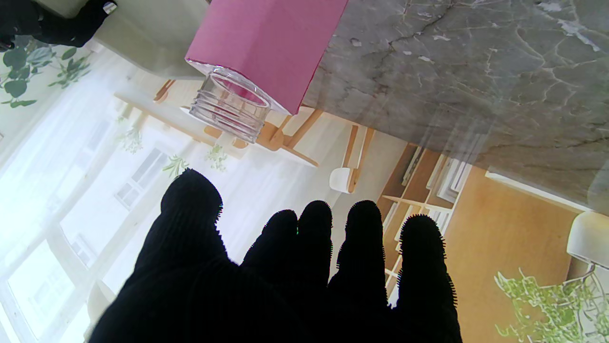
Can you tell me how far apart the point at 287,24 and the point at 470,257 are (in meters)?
0.409

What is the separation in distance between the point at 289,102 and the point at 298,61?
0.025 m

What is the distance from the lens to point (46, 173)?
707mm

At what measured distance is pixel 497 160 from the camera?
0.362m

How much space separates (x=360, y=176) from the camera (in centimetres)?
47.3

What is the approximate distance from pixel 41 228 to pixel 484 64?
937 millimetres

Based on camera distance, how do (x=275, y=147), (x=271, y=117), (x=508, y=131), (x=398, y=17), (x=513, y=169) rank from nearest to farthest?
(x=398, y=17), (x=508, y=131), (x=513, y=169), (x=275, y=147), (x=271, y=117)

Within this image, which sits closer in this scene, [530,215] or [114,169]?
[530,215]

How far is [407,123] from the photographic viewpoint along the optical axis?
1.280ft

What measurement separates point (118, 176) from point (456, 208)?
0.745 metres

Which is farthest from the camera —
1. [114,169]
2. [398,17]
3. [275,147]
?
[114,169]

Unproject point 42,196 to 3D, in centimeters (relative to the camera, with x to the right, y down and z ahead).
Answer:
(-68.2, 5.6, 68.5)

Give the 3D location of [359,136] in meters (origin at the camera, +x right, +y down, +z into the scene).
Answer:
(0.121, -0.074, 0.505)

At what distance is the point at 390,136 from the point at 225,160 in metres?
0.342

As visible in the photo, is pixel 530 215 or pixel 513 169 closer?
pixel 513 169

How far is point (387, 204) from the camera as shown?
441 millimetres

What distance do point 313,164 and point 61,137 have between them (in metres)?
0.746

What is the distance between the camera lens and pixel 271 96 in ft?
0.508

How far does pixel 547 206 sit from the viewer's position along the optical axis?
389 mm

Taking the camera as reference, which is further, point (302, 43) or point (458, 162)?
point (458, 162)

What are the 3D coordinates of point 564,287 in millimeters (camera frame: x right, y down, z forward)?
(361, 152, 343)

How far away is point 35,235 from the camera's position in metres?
0.644

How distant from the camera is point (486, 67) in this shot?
20.2cm
